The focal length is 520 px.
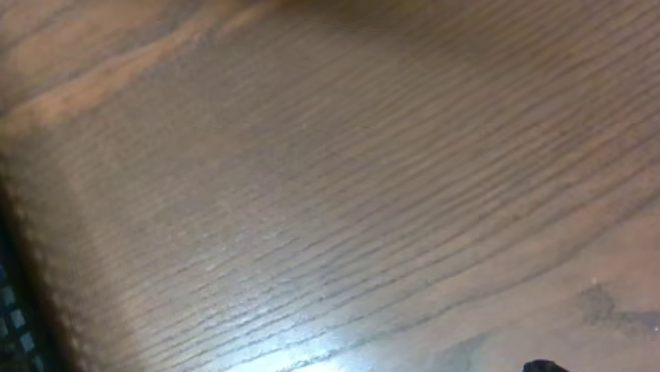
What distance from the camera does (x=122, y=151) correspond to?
0.805 ft

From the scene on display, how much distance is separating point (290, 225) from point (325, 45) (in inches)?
3.32

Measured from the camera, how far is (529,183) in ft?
0.799

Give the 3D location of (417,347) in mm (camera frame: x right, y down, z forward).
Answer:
(41, 76, 249)

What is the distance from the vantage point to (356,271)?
0.248 m

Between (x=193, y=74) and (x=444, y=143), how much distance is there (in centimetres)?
12.1

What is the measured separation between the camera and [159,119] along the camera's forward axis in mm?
244

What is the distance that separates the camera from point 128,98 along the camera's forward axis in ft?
0.800

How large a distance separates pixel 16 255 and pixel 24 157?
1.98 inches

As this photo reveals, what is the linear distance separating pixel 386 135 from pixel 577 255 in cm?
10.1

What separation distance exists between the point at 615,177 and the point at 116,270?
0.775ft

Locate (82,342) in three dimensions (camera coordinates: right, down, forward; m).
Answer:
(-0.127, 0.081, 0.252)

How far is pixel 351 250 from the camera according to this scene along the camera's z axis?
247 millimetres

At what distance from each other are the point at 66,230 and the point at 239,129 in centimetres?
10.3

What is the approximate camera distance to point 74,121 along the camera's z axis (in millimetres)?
245

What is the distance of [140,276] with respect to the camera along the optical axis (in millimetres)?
250

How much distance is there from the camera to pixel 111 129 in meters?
0.245

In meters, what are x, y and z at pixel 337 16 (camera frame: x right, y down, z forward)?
(0.003, -0.076, 0.240)
